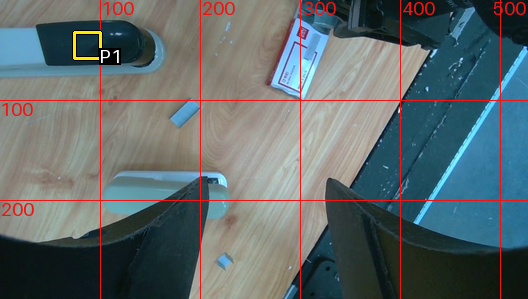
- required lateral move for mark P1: left
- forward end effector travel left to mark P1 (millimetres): 82
